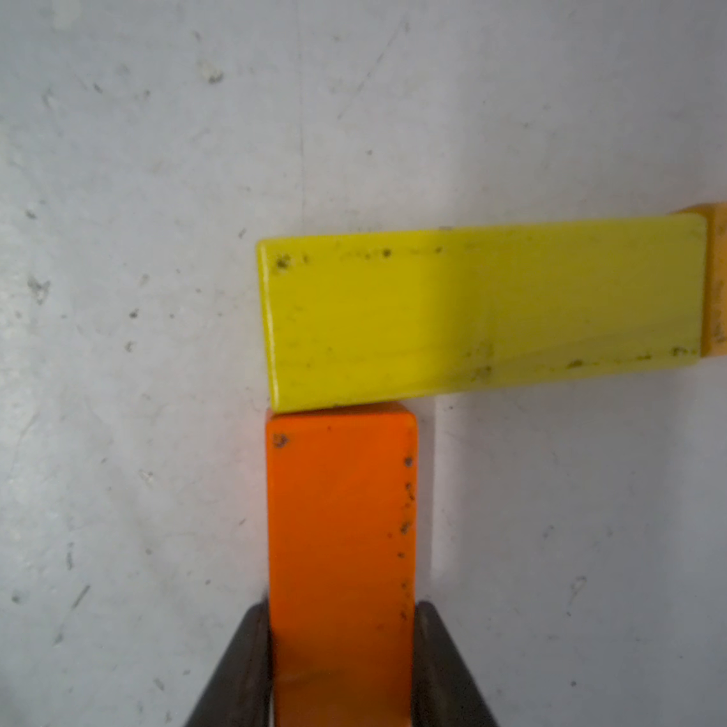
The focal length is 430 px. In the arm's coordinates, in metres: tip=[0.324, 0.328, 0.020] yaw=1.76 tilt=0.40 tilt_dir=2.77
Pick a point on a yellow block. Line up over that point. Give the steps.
Yellow block: pixel (480, 318)
Going straight down, the gripper lands at: (344, 628)
Error right in the picture ~ 0.022 m
Error up in the picture ~ 0.064 m
Picture right, in the arm's axes = (cos(yaw), sin(yaw)) = (cos(1.76), sin(1.76)) = (-0.188, 0.982)
Picture up, in the arm's axes = (-sin(yaw), cos(yaw)) = (-0.982, -0.188)
Move = error right * picture right + error up * picture up = 0.022 * (-0.188, 0.982) + 0.064 * (-0.982, -0.188) = (-0.067, 0.010) m
Target = tip + move = (0.324, 0.328) + (-0.067, 0.010) = (0.257, 0.338) m
Length of the move = sqrt((-0.067)**2 + 0.010**2) = 0.068 m
Lined up to begin with (within 0.02 m)? 0.068 >= 0.02, so no
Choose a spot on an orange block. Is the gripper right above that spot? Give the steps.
Orange block: pixel (342, 530)
Going straight down, the gripper lands at: (344, 628)
Error right in the picture ~ -0.003 m
Error up in the picture ~ 0.027 m
Picture right, in the arm's axes = (cos(yaw), sin(yaw)) = (cos(1.76), sin(1.76)) = (-0.188, 0.982)
Picture up, in the arm's axes = (-sin(yaw), cos(yaw)) = (-0.982, -0.188)
Move = error right * picture right + error up * picture up = -0.003 * (-0.188, 0.982) + 0.027 * (-0.982, -0.188) = (-0.026, -0.008) m
Target = tip + move = (0.324, 0.328) + (-0.026, -0.008) = (0.298, 0.320) m
Length of the move = sqrt((-0.026)**2 + (-0.008)**2) = 0.027 m
Lined up (within 0.02 m)? 0.027 >= 0.02, so no
